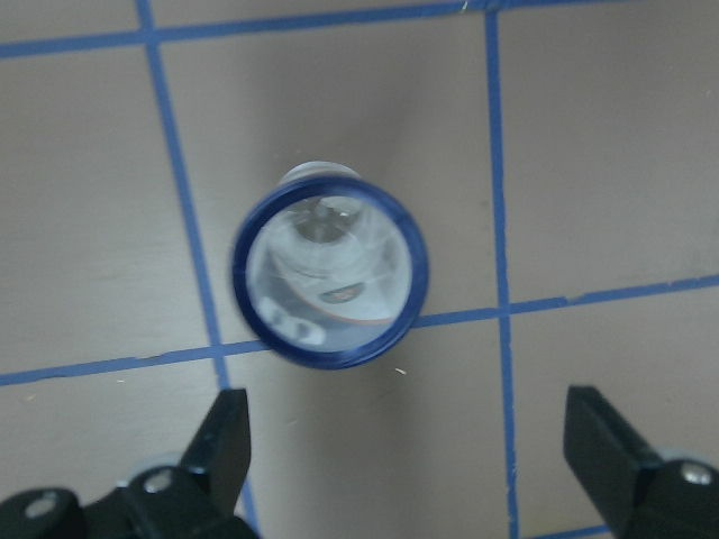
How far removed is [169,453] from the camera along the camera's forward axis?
17.58 inches

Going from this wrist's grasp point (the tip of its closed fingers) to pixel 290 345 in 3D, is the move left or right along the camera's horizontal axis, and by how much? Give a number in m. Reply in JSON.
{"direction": "left", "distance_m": 0.043}

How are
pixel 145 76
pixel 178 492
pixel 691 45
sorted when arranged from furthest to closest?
pixel 691 45, pixel 145 76, pixel 178 492

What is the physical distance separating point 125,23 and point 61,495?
35.5 centimetres

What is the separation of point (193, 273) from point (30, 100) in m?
0.163

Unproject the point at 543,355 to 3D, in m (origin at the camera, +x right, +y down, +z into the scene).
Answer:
(0.152, 0.077, 0.459)

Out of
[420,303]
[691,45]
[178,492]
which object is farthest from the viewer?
[691,45]

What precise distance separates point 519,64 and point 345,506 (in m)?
0.403

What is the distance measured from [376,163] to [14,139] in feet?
0.853

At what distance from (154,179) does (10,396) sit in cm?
21.6

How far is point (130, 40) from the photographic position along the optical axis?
0.363 m

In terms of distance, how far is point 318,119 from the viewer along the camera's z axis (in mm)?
389

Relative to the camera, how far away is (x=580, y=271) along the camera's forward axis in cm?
44.2

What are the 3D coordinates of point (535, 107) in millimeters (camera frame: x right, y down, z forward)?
(128, -123, 404)

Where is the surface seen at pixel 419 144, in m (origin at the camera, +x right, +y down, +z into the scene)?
(0.039, -0.094, 0.402)

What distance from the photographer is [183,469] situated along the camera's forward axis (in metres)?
0.105

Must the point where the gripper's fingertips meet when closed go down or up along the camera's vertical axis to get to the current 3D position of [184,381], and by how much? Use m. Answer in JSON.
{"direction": "down", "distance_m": 0.055}

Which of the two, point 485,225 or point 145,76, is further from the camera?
point 485,225

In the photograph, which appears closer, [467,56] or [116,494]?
[116,494]

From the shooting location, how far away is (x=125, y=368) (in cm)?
42.4

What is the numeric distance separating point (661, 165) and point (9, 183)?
0.500m

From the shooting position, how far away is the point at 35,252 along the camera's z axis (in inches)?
15.48

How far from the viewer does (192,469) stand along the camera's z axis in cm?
10.7

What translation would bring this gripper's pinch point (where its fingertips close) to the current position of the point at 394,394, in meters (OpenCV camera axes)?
(0.011, 0.071, 0.295)

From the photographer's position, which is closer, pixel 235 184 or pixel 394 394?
pixel 235 184

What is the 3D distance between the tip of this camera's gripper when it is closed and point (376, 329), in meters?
0.062

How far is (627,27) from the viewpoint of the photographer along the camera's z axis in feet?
1.297
